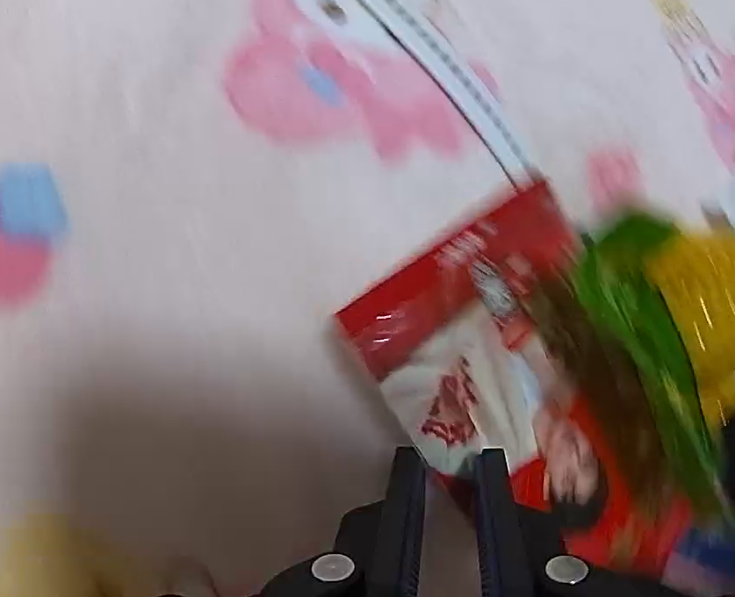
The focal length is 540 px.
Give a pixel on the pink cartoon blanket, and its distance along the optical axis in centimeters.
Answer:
[96, 150], 9.5 centimeters

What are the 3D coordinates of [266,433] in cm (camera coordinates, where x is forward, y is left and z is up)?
(10.4, 2.1, -2.6)

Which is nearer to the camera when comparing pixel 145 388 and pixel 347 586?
pixel 347 586

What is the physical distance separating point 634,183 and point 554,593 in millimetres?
132

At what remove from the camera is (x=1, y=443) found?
8.3 cm

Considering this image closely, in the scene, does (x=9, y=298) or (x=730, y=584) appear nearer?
(x=9, y=298)

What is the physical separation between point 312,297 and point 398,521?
4.8cm

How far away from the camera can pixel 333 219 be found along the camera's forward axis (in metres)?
0.114

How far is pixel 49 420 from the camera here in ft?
0.287

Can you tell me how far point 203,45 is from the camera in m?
0.106

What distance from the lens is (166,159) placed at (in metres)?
0.101

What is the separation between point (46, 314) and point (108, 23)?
6.4cm

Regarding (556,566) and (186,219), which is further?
(186,219)

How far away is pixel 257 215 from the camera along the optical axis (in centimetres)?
10.7

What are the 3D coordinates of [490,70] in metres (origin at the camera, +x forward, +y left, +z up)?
(0.137, -0.032, 0.063)

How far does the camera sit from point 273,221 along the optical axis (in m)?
0.109

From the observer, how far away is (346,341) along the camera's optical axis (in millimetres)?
113

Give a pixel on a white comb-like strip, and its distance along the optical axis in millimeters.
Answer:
(421, 36), 130 millimeters

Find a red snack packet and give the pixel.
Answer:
[491, 370]
